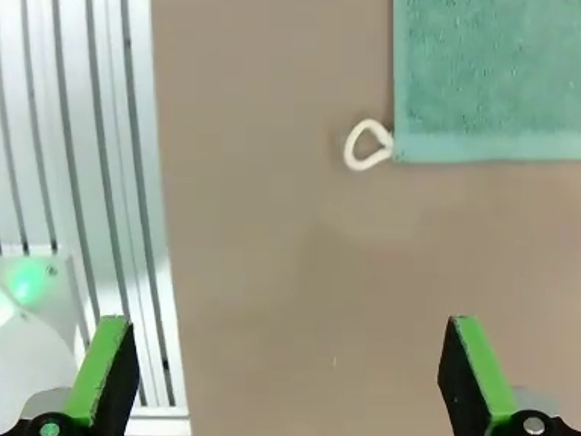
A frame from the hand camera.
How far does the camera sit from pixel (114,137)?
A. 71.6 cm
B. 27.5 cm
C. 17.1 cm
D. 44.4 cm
D

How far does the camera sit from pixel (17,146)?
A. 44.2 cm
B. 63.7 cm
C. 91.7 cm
A

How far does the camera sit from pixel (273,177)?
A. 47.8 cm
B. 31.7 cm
B

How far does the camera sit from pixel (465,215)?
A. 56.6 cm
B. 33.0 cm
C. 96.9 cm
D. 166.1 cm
B

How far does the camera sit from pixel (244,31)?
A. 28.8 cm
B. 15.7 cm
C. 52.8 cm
A

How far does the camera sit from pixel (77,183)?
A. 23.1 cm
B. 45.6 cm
B

